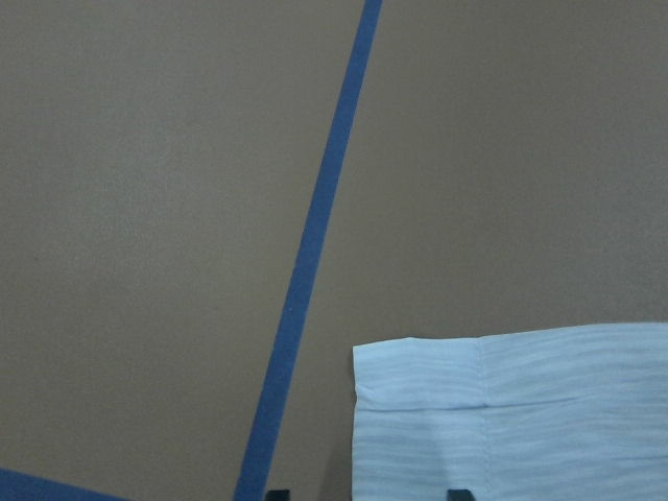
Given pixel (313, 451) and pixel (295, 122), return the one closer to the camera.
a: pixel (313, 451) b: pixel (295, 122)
a
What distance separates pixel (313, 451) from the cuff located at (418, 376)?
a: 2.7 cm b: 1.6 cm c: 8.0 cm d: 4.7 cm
d
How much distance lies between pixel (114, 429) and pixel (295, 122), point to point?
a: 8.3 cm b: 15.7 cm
b
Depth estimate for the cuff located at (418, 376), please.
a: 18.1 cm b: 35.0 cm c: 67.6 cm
a
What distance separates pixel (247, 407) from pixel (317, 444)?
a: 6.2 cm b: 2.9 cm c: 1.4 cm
b
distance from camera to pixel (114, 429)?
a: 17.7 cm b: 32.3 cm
a
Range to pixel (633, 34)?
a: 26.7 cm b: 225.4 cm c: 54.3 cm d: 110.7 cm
a
